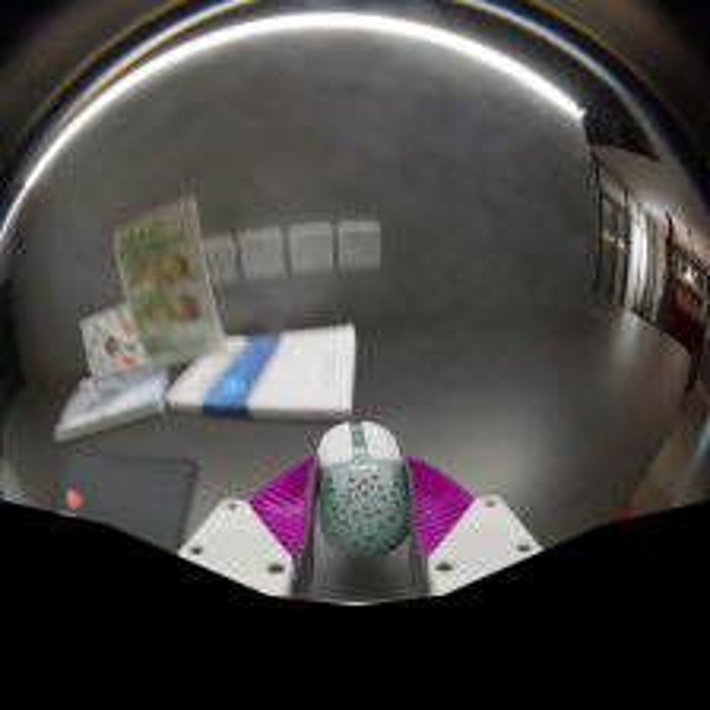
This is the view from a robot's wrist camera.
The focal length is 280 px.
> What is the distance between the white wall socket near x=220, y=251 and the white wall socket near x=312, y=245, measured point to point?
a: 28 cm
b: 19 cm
b
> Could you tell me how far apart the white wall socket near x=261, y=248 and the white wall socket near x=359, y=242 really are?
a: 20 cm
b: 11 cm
a
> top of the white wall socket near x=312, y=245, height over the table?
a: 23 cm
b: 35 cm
a
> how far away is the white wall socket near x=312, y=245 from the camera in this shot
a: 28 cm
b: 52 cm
b
